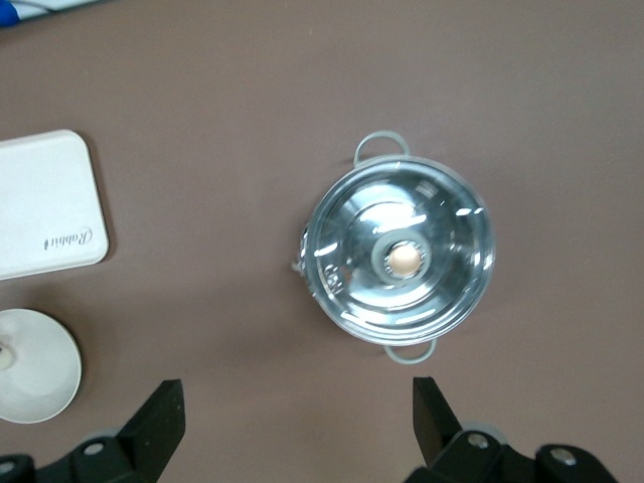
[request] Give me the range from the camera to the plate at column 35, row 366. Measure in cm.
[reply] 66.1 cm
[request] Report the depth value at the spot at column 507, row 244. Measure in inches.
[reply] 23.9 in
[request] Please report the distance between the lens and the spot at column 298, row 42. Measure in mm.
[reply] 594 mm
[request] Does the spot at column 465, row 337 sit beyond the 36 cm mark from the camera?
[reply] yes
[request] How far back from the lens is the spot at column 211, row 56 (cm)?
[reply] 60.2 cm
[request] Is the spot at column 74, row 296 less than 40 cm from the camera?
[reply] no
